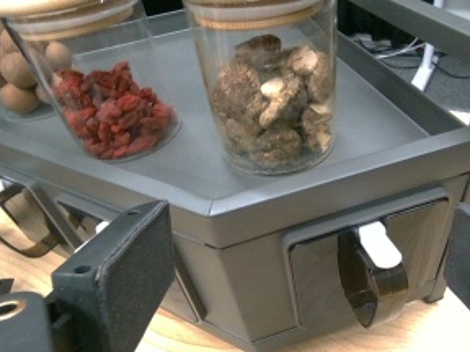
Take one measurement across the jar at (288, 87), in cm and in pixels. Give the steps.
Actual span ≈ 5.8 cm
Opposite edges: (206, 87), (333, 87)
Span in pixels = 333 - 206 = 127 px
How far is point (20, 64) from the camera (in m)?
0.234
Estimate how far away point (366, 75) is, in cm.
24.0
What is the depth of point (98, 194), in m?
0.175
